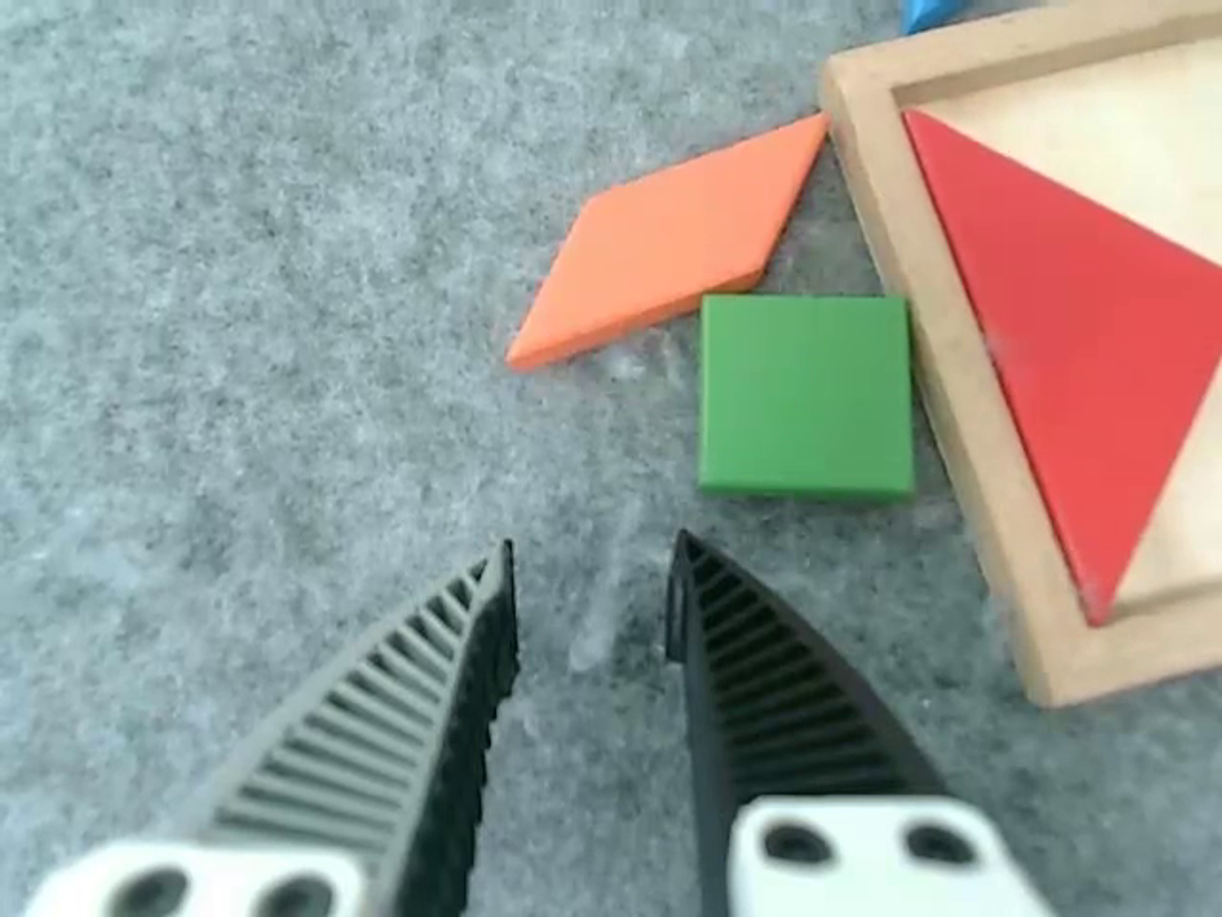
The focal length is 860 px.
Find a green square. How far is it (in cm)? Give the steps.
Position in the image: (808, 390)
Endpoints: (704, 395), (910, 397)
Apparent span = sqrt((910 - 704)^2 + (397 - 395)^2) = 206 px
Physical span ≈ 3.5 cm
Depth = focal length * physical span / apparent span = 860 * 3.5 / 206 = 14.6 cm
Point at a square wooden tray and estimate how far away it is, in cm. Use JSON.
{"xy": [1072, 660], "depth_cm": 14.1}
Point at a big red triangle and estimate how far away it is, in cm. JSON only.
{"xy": [1096, 314], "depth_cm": 15.0}
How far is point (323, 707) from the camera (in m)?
0.094
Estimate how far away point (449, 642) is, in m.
0.107
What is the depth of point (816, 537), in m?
0.151
